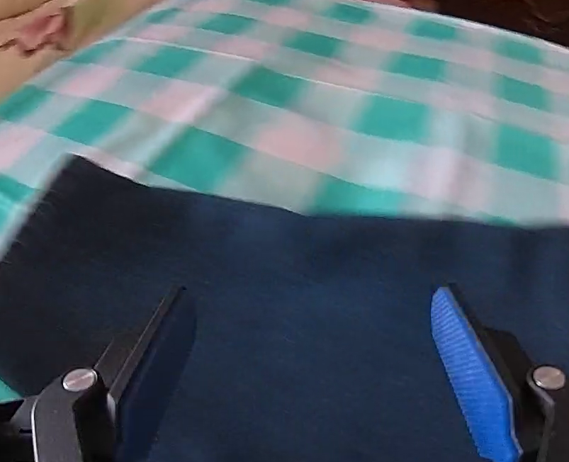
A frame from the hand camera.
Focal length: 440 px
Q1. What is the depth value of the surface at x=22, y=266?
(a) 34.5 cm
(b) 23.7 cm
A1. (b) 23.7 cm

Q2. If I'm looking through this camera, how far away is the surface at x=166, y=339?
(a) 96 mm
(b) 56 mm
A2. (a) 96 mm

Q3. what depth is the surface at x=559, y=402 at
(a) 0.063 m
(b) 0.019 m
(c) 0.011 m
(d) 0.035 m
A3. (a) 0.063 m

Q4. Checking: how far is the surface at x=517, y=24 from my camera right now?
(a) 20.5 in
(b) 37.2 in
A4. (b) 37.2 in

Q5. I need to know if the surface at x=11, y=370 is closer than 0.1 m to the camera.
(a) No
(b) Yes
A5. (a) No

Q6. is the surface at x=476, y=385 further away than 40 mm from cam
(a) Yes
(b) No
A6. (a) Yes

